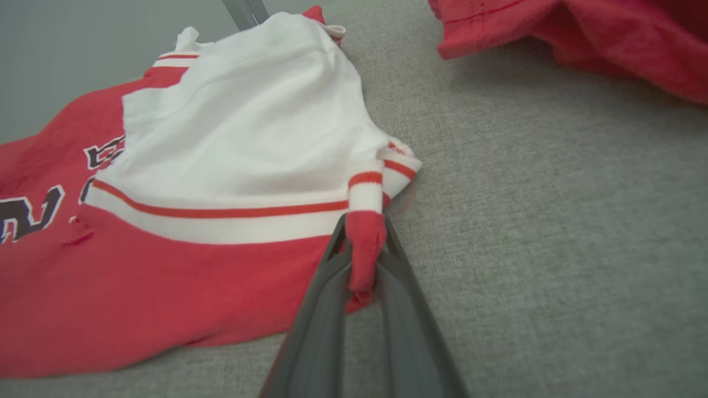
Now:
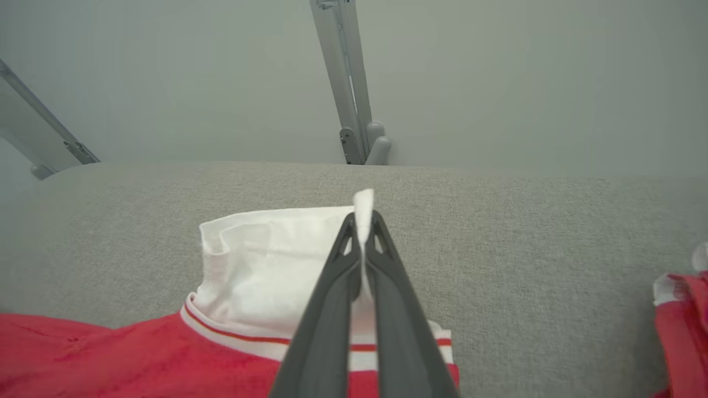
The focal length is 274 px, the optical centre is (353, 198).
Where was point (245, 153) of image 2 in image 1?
hidden
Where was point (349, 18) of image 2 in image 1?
out of view
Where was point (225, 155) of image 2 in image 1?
hidden
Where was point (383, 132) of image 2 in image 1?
hidden
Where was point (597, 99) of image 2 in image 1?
out of view
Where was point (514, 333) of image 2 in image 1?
[362, 36]
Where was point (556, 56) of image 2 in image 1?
out of view
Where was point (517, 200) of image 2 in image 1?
out of view
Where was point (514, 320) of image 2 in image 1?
[362, 32]
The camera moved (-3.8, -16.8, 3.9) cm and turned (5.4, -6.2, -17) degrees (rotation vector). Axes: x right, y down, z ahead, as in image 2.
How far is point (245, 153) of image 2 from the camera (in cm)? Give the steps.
In image 1: hidden, so can't triangulate
Estimated depth ≈ 75.0 cm
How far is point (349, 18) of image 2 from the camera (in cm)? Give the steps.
In image 1: out of view, so can't triangulate
Estimated depth ≈ 46.9 cm
